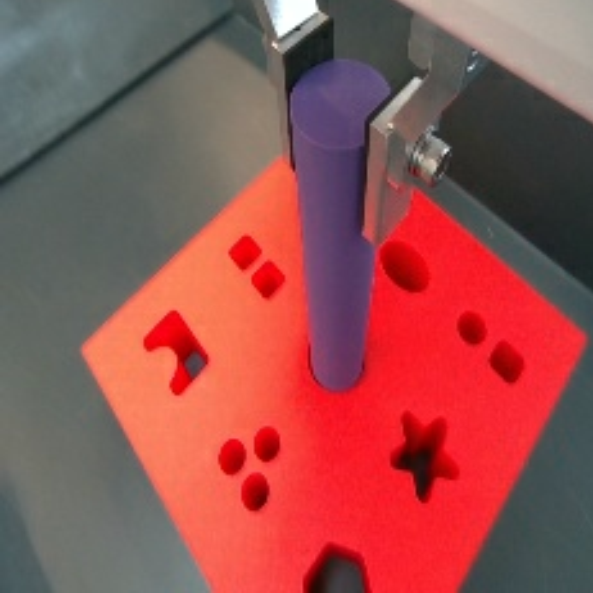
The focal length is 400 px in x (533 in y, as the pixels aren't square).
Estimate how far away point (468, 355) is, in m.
0.245
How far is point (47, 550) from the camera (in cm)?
25.2
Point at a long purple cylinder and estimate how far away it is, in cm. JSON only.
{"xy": [332, 103], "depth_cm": 12.3}
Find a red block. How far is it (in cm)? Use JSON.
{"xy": [265, 473], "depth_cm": 21.9}
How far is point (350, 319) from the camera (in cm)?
18.5
